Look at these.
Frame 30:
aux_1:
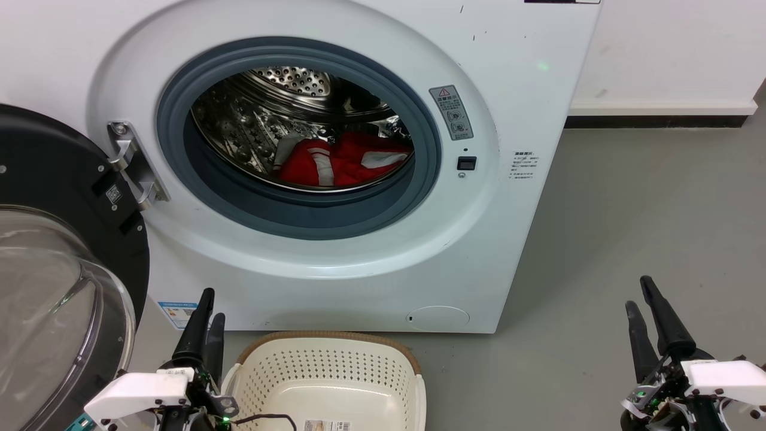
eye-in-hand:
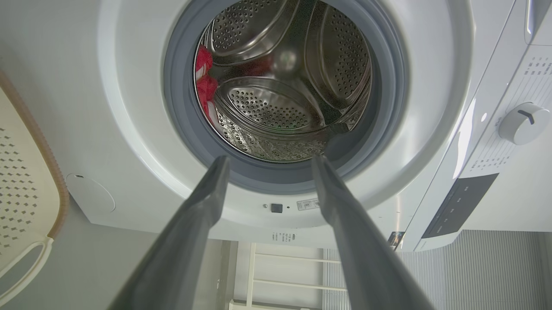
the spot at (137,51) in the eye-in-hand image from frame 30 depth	29 centimeters.
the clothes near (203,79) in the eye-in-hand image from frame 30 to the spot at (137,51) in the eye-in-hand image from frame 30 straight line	21 centimeters.
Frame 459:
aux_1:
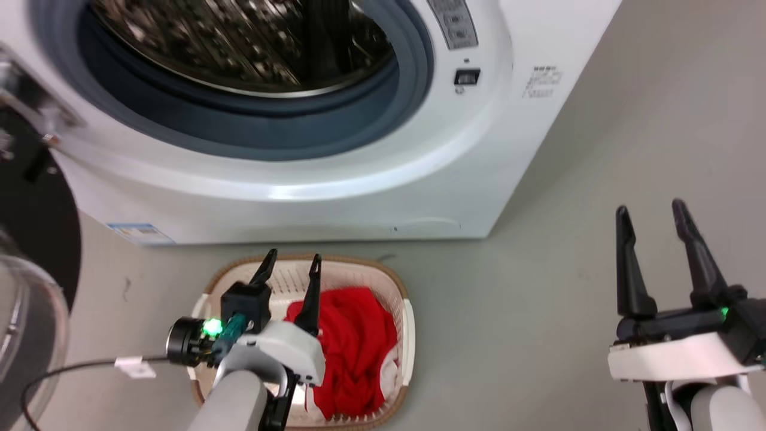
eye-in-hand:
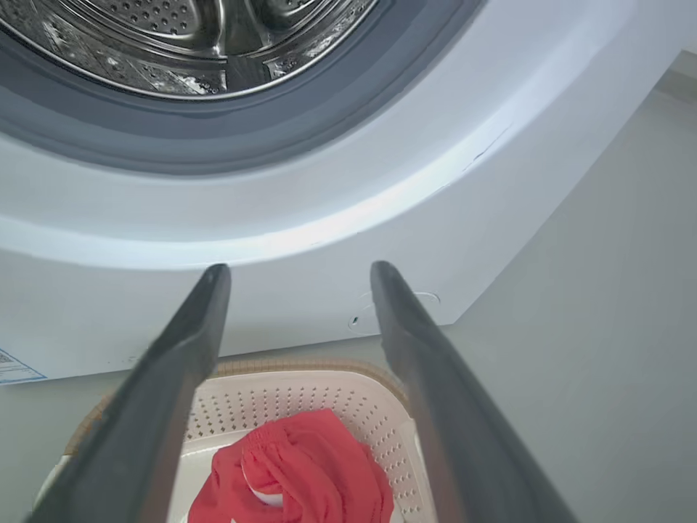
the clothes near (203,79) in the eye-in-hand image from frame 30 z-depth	50 centimeters.
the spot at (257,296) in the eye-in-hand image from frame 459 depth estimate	35 centimeters.
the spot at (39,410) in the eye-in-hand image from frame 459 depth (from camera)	40 centimeters.
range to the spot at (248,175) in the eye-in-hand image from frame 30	40 centimeters.
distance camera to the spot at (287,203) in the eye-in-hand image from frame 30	42 centimeters.
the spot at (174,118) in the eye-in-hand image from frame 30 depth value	34 centimeters.
